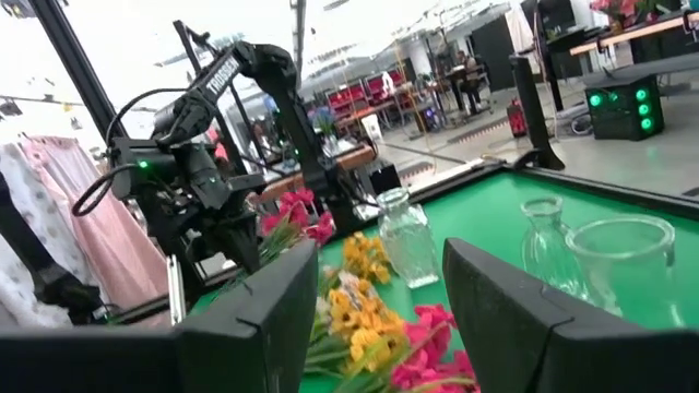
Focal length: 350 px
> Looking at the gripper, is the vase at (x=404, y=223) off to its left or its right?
The vase at (x=404, y=223)? right.
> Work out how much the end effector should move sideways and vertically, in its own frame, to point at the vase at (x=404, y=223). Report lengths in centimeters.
Move the gripper 6.2cm to the right and 14.1cm down.
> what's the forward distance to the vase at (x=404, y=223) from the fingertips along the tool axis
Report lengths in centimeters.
32.2cm.
